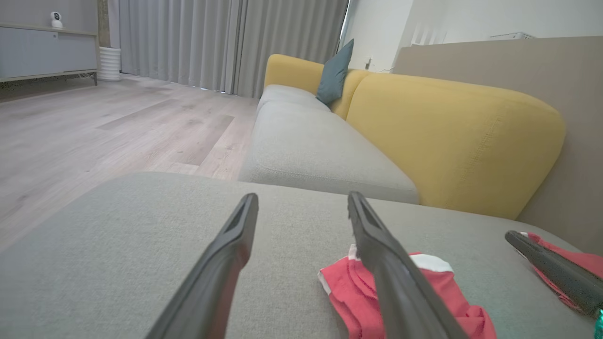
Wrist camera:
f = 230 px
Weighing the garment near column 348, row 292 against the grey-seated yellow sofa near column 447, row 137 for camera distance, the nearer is the garment.
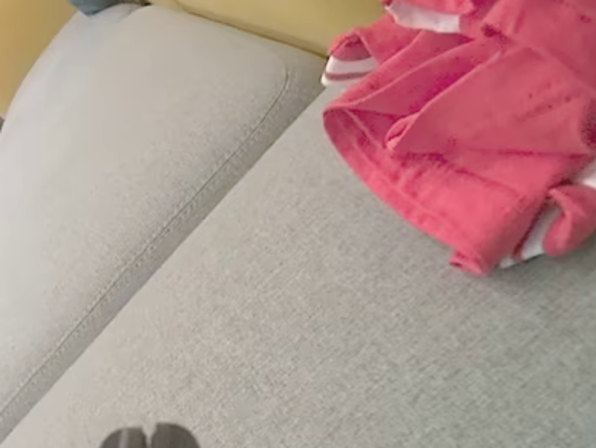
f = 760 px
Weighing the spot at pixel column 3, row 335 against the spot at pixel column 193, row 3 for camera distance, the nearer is the spot at pixel column 3, row 335.
